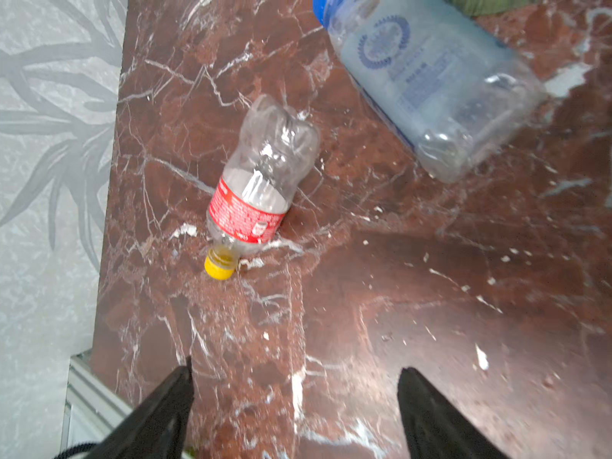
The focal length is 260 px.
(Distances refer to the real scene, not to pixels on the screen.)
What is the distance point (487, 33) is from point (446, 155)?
0.056m

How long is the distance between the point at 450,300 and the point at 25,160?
1.940ft

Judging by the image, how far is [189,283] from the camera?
0.300 m

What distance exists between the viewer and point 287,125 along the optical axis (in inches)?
6.92

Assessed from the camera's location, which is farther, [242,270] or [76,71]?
[76,71]

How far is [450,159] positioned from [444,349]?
114 mm

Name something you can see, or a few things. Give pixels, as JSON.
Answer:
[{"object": "clear blue-capped bottle", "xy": [430, 87]}]

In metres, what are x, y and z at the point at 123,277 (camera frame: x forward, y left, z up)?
(0.373, 0.275, -0.068)

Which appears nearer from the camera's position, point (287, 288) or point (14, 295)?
point (287, 288)

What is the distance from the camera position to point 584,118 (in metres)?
0.151

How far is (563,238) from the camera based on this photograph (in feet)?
0.497

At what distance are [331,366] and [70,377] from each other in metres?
0.515

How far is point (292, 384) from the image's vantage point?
225 millimetres

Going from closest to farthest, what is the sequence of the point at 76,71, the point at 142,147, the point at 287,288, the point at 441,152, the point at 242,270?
1. the point at 441,152
2. the point at 287,288
3. the point at 242,270
4. the point at 142,147
5. the point at 76,71

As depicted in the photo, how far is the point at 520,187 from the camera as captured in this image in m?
0.162

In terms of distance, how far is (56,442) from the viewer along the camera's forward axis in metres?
0.432

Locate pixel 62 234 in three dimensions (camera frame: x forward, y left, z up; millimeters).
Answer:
(424, 424, -8)

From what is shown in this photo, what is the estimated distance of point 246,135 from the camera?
187mm
